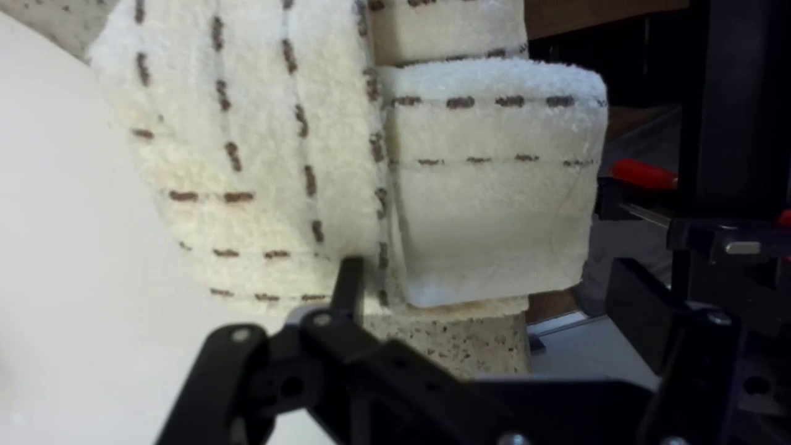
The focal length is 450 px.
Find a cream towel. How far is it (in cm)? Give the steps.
Pixel: (498, 121)
Opposite edges: (490, 59), (514, 295)
Size in pixels = sqrt((514 - 490)^2 + (295 - 59)^2) = 237 px
True size ≈ 8.9 cm
Depth = focal length * true size / size in pixels = 450 * 8.9 / 237 = 16.9 cm
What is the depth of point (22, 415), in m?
0.269
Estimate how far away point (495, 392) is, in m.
0.091
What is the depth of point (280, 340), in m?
0.115
